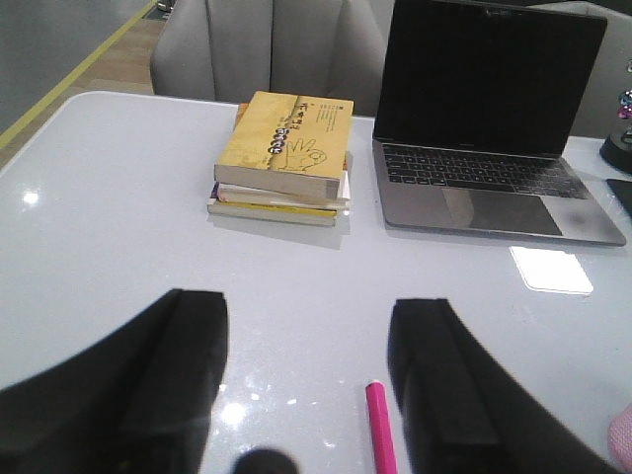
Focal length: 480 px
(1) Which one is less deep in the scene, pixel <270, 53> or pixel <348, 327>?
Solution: pixel <348, 327>
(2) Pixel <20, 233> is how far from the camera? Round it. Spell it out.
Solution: fifty-two centimetres
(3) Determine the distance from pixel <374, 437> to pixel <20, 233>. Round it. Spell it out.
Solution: forty-one centimetres
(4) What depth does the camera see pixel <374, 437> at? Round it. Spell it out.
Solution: thirty-seven centimetres
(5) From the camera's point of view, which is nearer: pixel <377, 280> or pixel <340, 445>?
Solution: pixel <340, 445>
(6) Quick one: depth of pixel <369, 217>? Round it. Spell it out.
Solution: sixty centimetres
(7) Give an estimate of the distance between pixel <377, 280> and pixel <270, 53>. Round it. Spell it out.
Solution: sixty-nine centimetres
